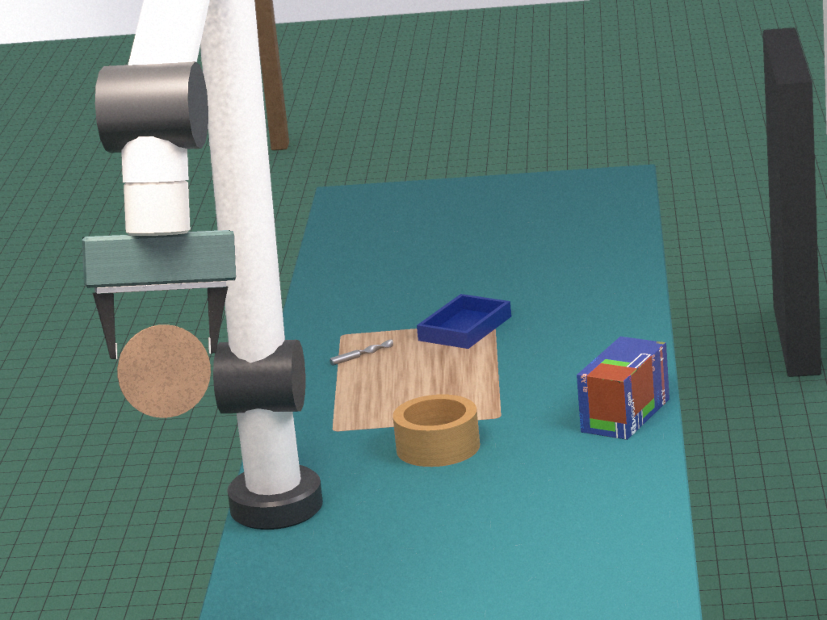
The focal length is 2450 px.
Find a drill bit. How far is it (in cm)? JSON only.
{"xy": [358, 353], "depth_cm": 323.5}
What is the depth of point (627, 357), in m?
2.971
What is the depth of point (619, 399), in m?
2.921
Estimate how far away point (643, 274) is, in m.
3.420
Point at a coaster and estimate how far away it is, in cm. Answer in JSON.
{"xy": [164, 370], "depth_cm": 236.0}
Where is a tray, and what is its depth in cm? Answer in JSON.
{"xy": [463, 320], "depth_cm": 331.6}
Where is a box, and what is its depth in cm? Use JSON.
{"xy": [623, 387], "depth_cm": 291.2}
